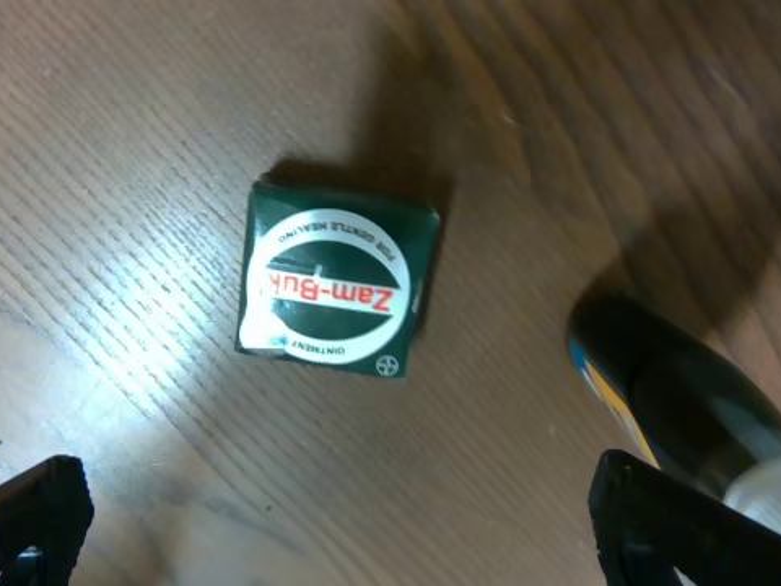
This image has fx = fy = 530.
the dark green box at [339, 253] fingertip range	9.4 centimetres
